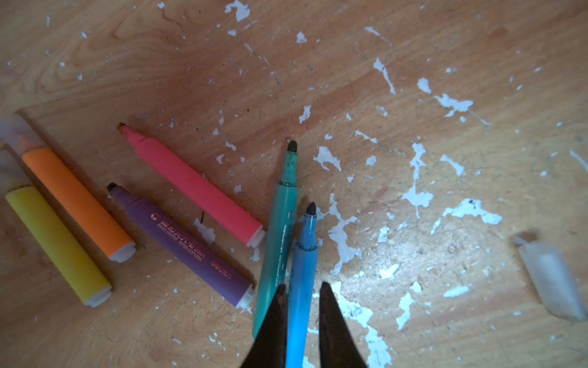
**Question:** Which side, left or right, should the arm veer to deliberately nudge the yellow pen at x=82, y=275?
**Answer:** Left.

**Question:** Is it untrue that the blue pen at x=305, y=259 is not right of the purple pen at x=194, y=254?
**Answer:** Yes.

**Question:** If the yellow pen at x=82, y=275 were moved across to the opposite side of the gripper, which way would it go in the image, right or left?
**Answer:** Right.

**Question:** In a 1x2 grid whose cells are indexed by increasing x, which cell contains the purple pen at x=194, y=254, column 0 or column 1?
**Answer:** Column 0.

